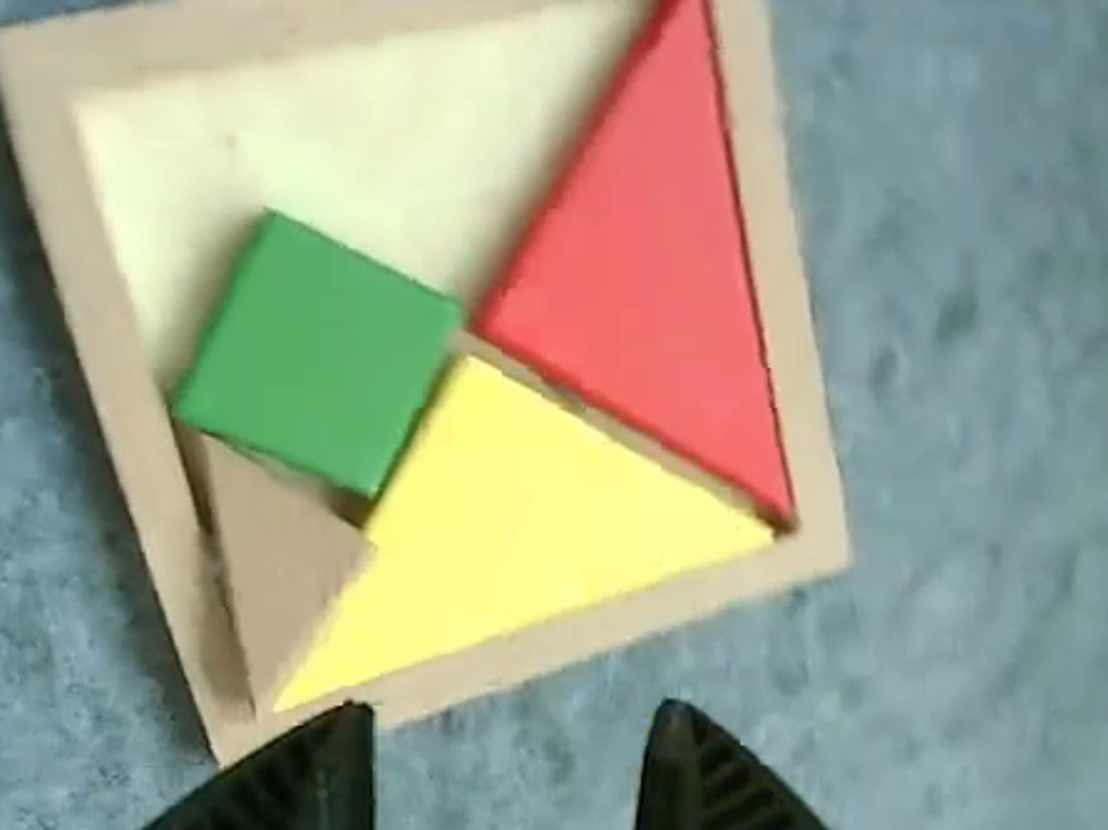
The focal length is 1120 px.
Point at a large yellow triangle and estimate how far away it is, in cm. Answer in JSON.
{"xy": [513, 520], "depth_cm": 18.6}
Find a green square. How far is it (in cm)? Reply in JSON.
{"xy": [319, 359], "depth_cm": 17.2}
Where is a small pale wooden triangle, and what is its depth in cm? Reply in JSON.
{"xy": [286, 550], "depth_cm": 17.6}
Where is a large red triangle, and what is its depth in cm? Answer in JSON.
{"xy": [624, 301], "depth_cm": 18.4}
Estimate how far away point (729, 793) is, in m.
0.107
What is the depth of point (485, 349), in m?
0.184
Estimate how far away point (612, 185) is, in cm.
18.0
